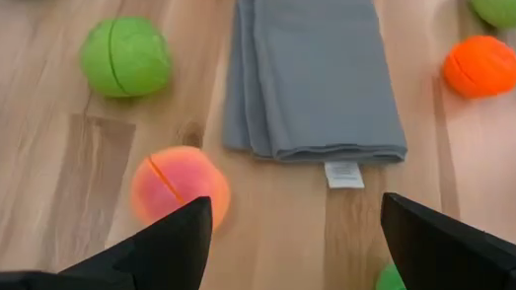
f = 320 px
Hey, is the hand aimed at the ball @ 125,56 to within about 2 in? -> No
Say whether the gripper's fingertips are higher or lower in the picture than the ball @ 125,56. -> Lower.
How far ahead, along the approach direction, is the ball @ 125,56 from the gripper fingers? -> Approx. 9.1 cm.
